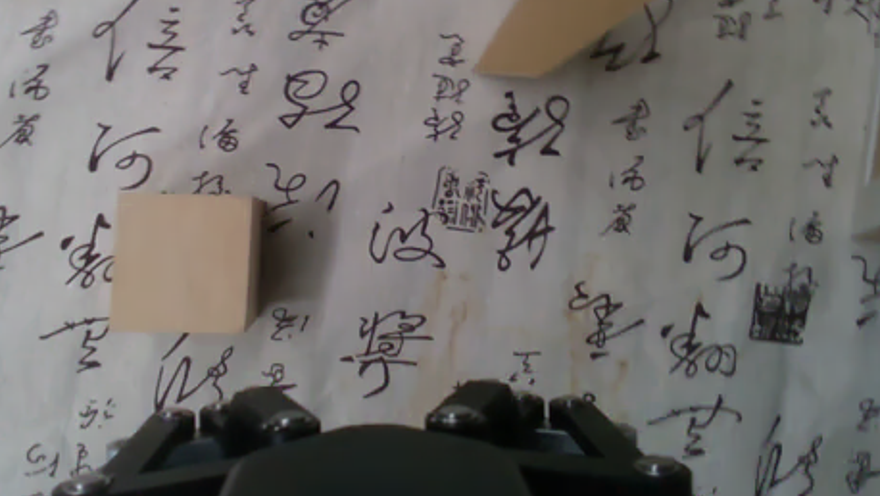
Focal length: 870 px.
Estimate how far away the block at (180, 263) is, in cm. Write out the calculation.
Physical span ≈ 6.2 cm
Edges: (116, 261), (258, 267)
Span in pixels = √((258 - 116)² + (267 - 261)²) = 142 px
Distance = focal length · physical span / span in pixels = 870 · 6.2 / 142 = 38.0 cm
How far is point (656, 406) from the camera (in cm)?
43.9
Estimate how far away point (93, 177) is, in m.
0.43
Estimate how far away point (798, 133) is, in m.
0.46
